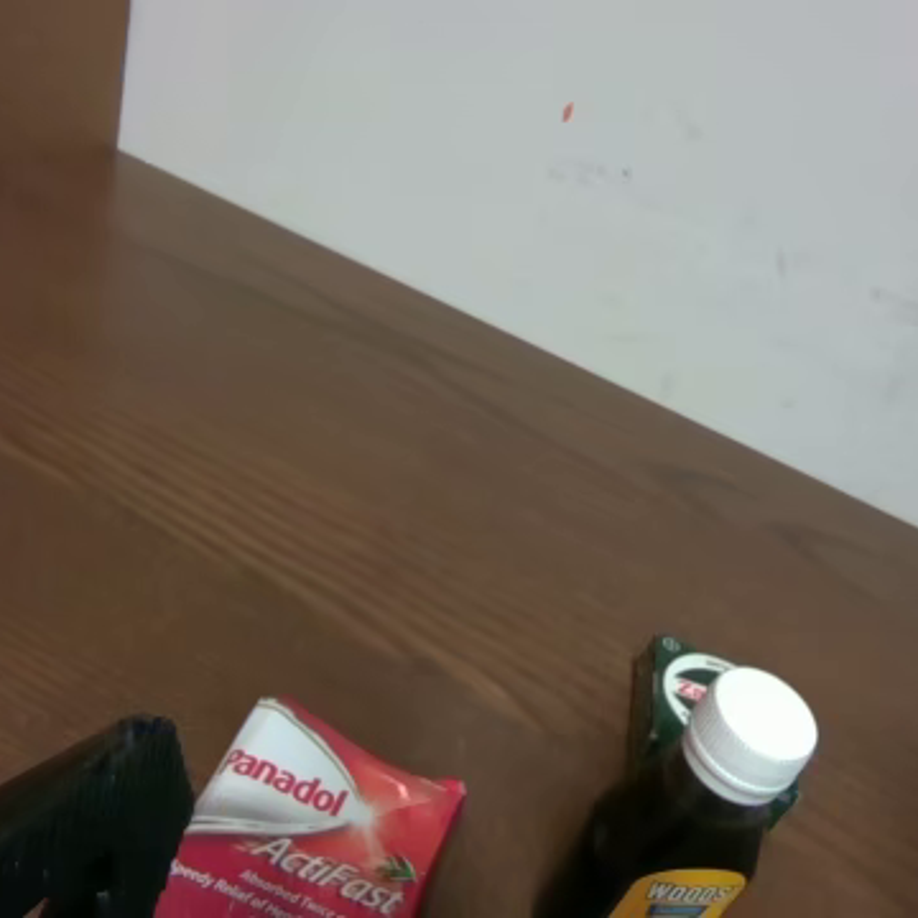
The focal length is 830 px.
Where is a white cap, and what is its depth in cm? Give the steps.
Pixel: (753, 735)
Opposite edges: (714, 790), (785, 683)
Apparent size = √((785 − 714)² + (790 − 683)²) = 128 px
Actual size ≈ 3.3 cm
Depth = focal length × actual size ÷ apparent size = 830 × 3.3 ÷ 128 = 21.4 cm
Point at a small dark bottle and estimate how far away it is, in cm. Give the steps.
Pixel: (664, 855)
Opposite edges: (627, 779), (757, 859)
Apparent size = √((757 − 627)² + (859 − 779)²) = 153 px
Actual size ≈ 4.0 cm
Depth = focal length × actual size ÷ apparent size = 830 × 4.0 ÷ 153 = 21.7 cm
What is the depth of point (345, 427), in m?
0.456
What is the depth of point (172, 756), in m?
0.094
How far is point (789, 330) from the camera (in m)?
0.575
